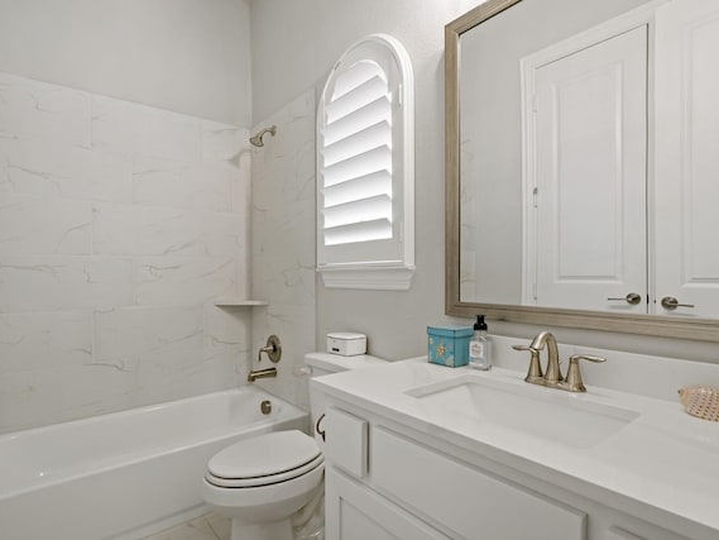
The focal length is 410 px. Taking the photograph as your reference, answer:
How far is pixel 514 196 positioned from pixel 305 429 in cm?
150

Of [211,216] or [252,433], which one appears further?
[211,216]

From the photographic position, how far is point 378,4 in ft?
5.39

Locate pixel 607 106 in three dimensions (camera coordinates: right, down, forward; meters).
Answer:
(0.59, -0.39, 0.98)

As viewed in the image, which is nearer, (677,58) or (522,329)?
(677,58)

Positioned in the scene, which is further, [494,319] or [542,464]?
[494,319]

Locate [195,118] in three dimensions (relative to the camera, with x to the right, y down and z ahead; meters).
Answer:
(-0.95, -0.88, 2.33)

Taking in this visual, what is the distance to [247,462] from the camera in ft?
4.66

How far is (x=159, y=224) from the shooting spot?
220cm

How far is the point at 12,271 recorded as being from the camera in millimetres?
1808

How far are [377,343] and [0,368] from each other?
1680 millimetres

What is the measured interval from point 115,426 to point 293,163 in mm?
1607

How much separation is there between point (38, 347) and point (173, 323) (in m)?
0.60

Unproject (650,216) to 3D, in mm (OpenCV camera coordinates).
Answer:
(649, -119, 913)

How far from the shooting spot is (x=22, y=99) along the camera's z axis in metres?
1.83

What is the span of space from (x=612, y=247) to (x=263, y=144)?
1986mm

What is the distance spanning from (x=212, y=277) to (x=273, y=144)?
0.85 metres

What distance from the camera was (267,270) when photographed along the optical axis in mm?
2381

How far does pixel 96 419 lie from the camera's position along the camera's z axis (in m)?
1.98

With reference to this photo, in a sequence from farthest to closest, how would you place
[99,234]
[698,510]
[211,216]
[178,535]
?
1. [211,216]
2. [99,234]
3. [178,535]
4. [698,510]

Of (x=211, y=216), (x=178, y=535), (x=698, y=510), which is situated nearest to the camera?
(x=698, y=510)

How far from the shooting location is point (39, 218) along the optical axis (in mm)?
1869

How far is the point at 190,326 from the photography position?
2304 mm
